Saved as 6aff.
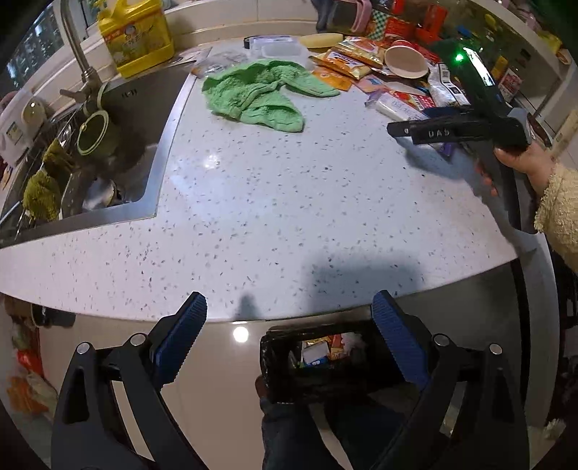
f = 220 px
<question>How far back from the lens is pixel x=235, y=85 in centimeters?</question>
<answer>Relative to the camera, pixel x=235, y=85 sits at a depth of 21.8 cm.</answer>
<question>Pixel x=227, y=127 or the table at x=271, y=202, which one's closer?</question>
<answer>From the camera's viewpoint, the closer of the table at x=271, y=202 and pixel x=227, y=127 is the table at x=271, y=202.</answer>
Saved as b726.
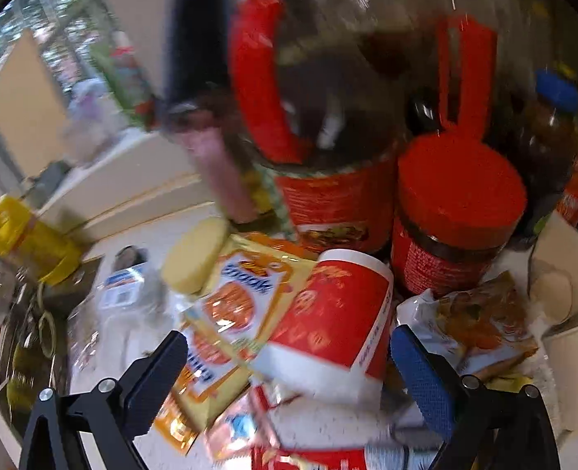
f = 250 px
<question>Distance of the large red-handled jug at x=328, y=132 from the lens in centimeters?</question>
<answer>Relative to the camera, the large red-handled jug at x=328, y=132 sits at a depth of 11.4 cm.</answer>
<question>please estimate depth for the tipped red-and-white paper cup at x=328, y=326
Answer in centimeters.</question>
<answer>The picture puts the tipped red-and-white paper cup at x=328, y=326 at a depth of 11.8 cm.</answer>
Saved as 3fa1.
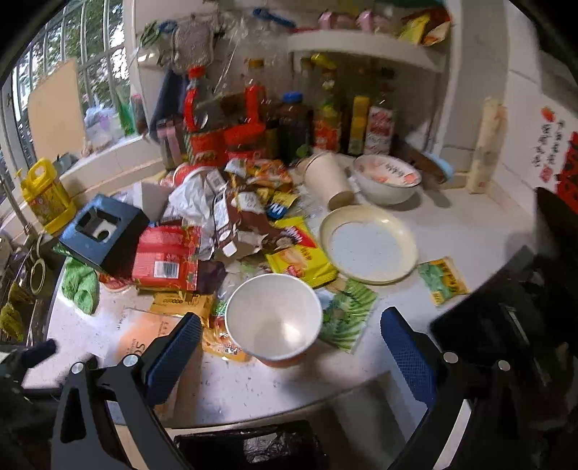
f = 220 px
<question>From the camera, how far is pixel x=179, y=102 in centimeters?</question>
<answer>The camera sees pixel x=179, y=102 at a depth of 39.1 cm.</answer>
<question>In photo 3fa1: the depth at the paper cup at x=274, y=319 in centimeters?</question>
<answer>The camera is separated from the paper cup at x=274, y=319 by 23.9 cm.</answer>
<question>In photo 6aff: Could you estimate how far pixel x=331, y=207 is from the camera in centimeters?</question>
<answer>The estimated depth of pixel x=331, y=207 from the camera is 18.7 cm.</answer>
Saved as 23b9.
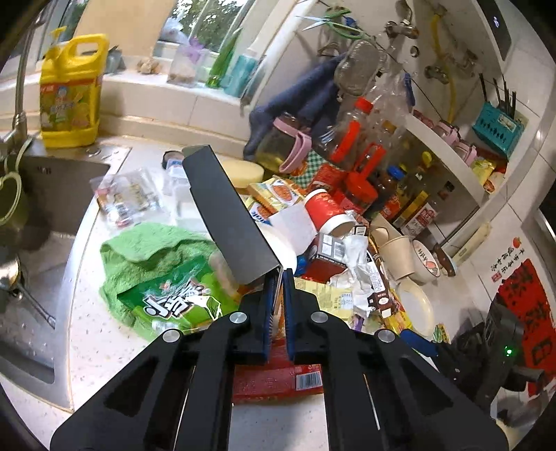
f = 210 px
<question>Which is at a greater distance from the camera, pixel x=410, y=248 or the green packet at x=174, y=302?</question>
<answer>Comparing pixel x=410, y=248 with the green packet at x=174, y=302, the object at greater depth is pixel x=410, y=248.</answer>
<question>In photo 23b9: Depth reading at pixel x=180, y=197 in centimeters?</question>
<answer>Pixel x=180, y=197 lies at roughly 30.5 cm from the camera.</answer>
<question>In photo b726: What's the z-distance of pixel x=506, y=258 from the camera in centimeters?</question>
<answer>Pixel x=506, y=258 appears at a camera distance of 17.9 cm.</answer>
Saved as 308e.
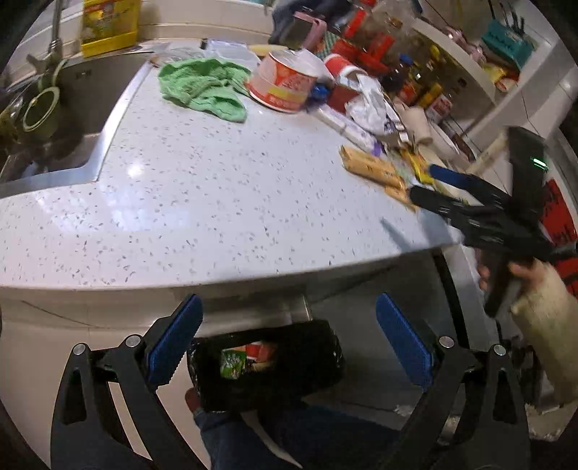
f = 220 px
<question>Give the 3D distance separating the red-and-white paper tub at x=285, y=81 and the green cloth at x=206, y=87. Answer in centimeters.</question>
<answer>Between the red-and-white paper tub at x=285, y=81 and the green cloth at x=206, y=87, the distance is 10.3 cm.</answer>
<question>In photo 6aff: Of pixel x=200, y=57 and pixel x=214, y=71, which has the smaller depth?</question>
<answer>Looking at pixel x=200, y=57 and pixel x=214, y=71, what sits nearer the lens is pixel x=214, y=71.</answer>
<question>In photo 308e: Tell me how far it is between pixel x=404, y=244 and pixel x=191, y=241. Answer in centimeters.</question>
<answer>The 3D distance between pixel x=404, y=244 and pixel x=191, y=241 comes to 23.0 cm.</answer>
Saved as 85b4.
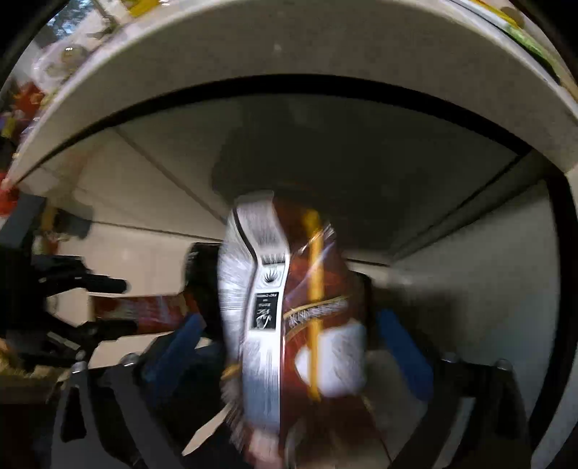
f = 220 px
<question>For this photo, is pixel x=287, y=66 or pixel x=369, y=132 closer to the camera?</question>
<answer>Of the two, pixel x=287, y=66 and pixel x=369, y=132, the one nearest the camera is pixel x=287, y=66.</answer>
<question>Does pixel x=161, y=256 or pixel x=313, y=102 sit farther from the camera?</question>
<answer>Between pixel x=161, y=256 and pixel x=313, y=102, the object deeper in the scene is pixel x=161, y=256.</answer>
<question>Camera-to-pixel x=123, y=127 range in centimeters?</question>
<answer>The distance from the camera to pixel x=123, y=127 is 15.7 cm.</answer>
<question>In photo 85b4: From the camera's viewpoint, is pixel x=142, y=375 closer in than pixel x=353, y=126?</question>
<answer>yes</answer>
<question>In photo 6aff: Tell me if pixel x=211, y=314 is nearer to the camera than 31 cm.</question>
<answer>yes</answer>
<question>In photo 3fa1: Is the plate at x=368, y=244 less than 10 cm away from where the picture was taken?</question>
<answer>no</answer>
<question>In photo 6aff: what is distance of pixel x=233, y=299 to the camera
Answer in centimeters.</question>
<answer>The z-distance from the camera to pixel x=233, y=299 is 15.5 cm.</answer>
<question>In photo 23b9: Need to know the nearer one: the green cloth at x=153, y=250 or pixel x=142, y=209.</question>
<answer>For the green cloth at x=153, y=250 versus pixel x=142, y=209, closer to the camera is the green cloth at x=153, y=250.</answer>
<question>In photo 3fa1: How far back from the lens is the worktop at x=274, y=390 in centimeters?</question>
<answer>The distance between the camera and the worktop at x=274, y=390 comes out to 19.2 cm.</answer>
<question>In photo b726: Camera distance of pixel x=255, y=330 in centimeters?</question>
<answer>The z-distance from the camera to pixel x=255, y=330 is 16.8 cm.</answer>
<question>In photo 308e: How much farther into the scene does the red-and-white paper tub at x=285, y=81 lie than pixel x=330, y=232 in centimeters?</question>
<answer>With pixel x=330, y=232 set to zero depth, the red-and-white paper tub at x=285, y=81 sits at 3.5 cm.</answer>
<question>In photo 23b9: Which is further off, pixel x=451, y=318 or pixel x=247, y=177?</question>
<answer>Given pixel x=451, y=318 and pixel x=247, y=177, the farther one from the lens is pixel x=451, y=318.</answer>
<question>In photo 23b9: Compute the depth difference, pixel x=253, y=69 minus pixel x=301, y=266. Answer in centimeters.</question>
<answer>Taking pixel x=301, y=266 as the reference, pixel x=253, y=69 is farther away by 6.9 cm.</answer>
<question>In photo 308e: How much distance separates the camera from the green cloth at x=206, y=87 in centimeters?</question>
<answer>The range from the camera to the green cloth at x=206, y=87 is 21.9 cm.</answer>
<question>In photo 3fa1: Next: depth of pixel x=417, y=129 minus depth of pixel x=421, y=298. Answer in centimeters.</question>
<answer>Behind pixel x=421, y=298, at a greater camera distance, sits pixel x=417, y=129, by 15.2 cm.</answer>
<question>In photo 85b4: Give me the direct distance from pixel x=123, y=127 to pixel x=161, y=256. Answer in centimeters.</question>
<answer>Measured in 3D, the distance from pixel x=123, y=127 to pixel x=161, y=256 is 58.7 cm.</answer>
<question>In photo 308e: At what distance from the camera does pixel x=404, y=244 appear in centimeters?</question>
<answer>The camera is separated from pixel x=404, y=244 by 24.6 cm.</answer>
